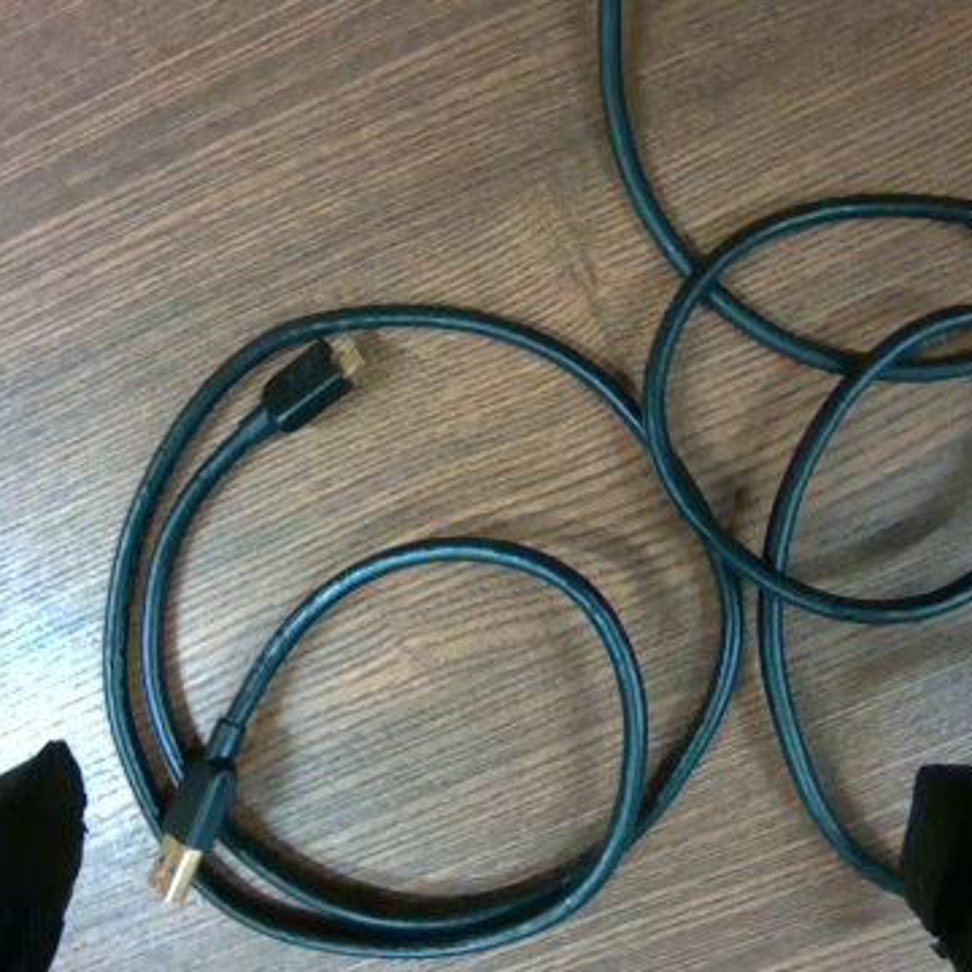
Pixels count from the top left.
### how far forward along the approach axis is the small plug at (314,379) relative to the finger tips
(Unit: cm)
Around 13.0 centimetres

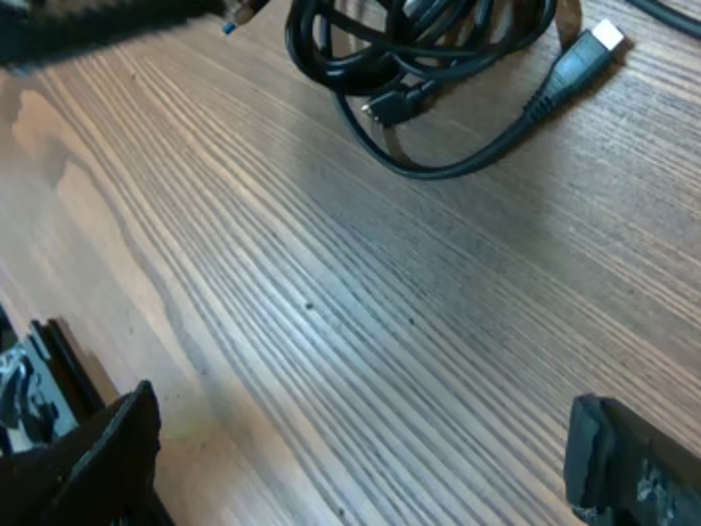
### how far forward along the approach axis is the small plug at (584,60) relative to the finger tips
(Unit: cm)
Around 16.5 centimetres

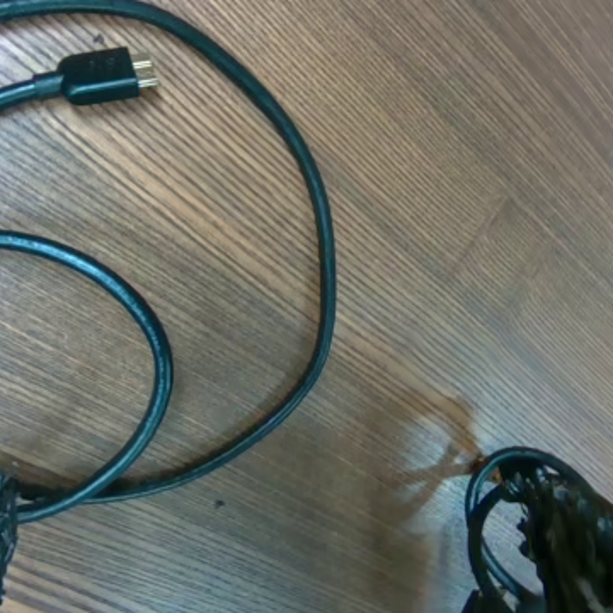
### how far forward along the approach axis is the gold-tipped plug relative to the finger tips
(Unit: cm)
Around 12.0 centimetres

